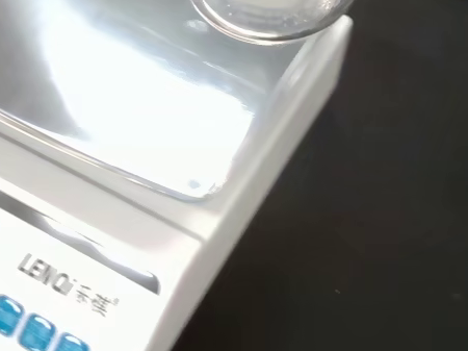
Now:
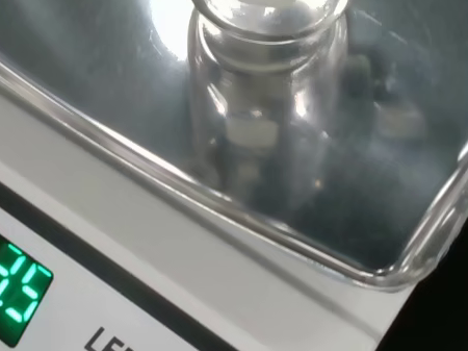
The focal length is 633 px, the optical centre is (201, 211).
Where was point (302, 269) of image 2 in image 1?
[158, 205]
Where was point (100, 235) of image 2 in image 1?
[25, 195]
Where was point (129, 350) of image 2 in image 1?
[48, 266]
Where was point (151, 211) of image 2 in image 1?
[59, 178]
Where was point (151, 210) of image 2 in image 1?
[59, 177]
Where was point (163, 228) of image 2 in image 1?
[68, 187]
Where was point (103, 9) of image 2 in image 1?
[21, 51]
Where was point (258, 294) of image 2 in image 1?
[131, 222]
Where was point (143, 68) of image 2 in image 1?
[50, 86]
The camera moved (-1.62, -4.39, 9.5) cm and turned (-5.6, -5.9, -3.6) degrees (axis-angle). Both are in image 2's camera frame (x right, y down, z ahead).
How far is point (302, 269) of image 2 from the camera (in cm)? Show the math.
In image 1: (158, 205)
Lens distortion: small
Corrected for the turn = (158, 205) rotated by (5.6, 5.9, 3.6) degrees = (226, 142)
Parallax in y = 142 - 269 = -127 px
Pixels from centre = 142 - 211 = -69 px
Depth = (focal length · move down - pixels from centre · move ahead) / parallax = (633 · (-4.39) - (-69) · 9.5) / (-127) = (-2778.87 - (-655.5)) / (-127) = -2123.37 / (-127) = 16.7 cm
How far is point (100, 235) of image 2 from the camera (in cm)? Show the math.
In image 1: (25, 195)
Lens distortion: small
Corrected for the turn = (25, 195) rotated by (5.6, 5.9, 3.6) degrees = (96, 125)
Parallax in y = 125 - 235 = -110 px
Pixels from centre = 125 - 211 = -86 px
Depth = (focal length · move down - pixels from centre · move ahead) / parallax = (633 · (-4.39) - (-86) · 9.5) / (-110) = (-2778.87 - (-817)) / (-110) = -1961.87 / (-110) = 17.8 cm
